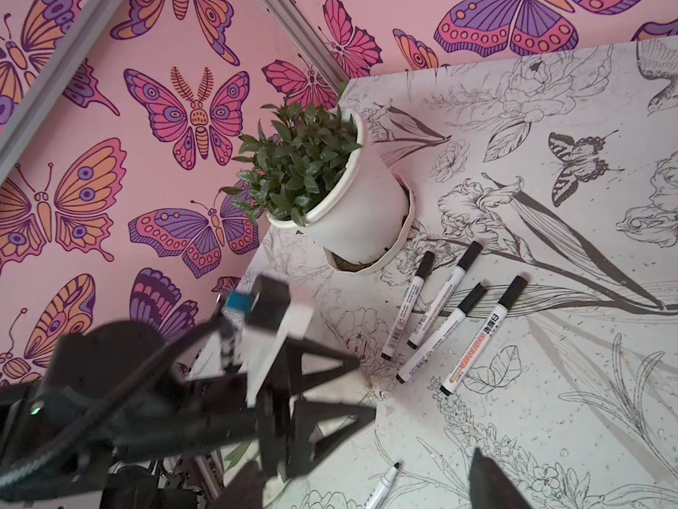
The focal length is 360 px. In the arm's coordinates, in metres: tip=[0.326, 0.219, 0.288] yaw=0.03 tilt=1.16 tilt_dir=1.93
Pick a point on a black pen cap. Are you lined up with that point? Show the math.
Black pen cap: pixel (515, 289)
Going straight down, the gripper lands at: (570, 508)
Offset right in the image ≈ 0.004 m
Offset up in the image ≈ 0.180 m
Image right, in the arm's axes = (cos(yaw), sin(yaw)) = (cos(0.03), sin(0.03)) = (1.000, 0.030)
Image up, in the arm's axes = (-sin(yaw), cos(yaw)) = (-0.030, 1.000)
Move = offset right * image right + offset up * image up = 0.004 * (1.000, 0.030) + 0.180 * (-0.030, 1.000) = (-0.001, 0.180) m
New position = tip + move = (0.326, 0.219) + (-0.001, 0.180) = (0.325, 0.399) m
Distance to move = sqrt((-0.001)^2 + 0.180^2) = 0.180 m
Lined up (within 0.02 m)? 0.180 >= 0.02, so no
